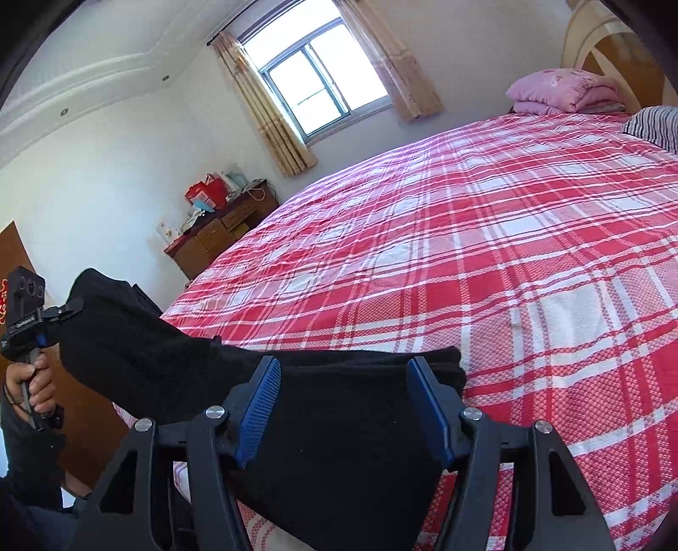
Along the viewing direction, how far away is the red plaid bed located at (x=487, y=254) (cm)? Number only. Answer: 22.2
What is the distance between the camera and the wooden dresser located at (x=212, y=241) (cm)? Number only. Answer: 195.7
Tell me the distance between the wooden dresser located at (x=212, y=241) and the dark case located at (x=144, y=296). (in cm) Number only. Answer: 79.2
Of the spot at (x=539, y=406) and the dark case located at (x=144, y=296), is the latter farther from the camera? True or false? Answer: true
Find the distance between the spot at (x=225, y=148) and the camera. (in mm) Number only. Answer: 2456
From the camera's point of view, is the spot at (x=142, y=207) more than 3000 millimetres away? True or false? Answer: false
